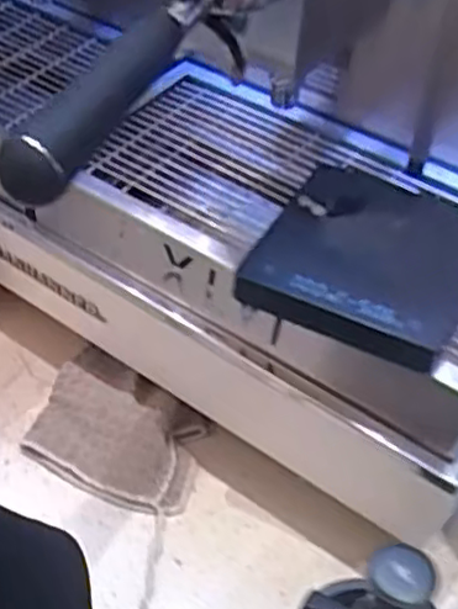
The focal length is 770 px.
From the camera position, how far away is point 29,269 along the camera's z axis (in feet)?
2.04

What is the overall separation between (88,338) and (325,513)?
0.769 ft

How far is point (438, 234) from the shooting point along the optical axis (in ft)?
1.62

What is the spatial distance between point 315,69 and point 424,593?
37.1 cm

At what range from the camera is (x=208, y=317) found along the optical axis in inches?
20.39

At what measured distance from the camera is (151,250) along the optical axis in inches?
20.71

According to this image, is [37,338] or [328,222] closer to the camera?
[328,222]

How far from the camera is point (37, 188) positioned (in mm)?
372

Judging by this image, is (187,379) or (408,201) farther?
(187,379)

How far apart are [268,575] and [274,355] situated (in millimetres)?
157

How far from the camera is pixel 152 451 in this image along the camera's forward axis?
57.0 centimetres

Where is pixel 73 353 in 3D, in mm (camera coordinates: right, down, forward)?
(-130, 41, 641)

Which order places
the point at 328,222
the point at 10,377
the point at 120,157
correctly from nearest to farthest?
the point at 328,222 → the point at 120,157 → the point at 10,377

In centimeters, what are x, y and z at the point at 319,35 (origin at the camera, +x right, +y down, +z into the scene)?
(5.9, -17.7, 56.8)

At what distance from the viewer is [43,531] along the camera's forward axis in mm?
327

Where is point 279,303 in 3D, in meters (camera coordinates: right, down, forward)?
(0.028, 0.001, 0.451)

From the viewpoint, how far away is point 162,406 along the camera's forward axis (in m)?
0.59

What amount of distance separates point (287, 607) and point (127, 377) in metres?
0.22

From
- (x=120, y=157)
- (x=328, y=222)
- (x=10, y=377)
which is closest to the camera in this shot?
(x=328, y=222)

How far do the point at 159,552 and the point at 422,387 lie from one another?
0.702 feet

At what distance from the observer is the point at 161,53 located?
45.3cm

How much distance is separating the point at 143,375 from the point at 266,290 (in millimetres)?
184
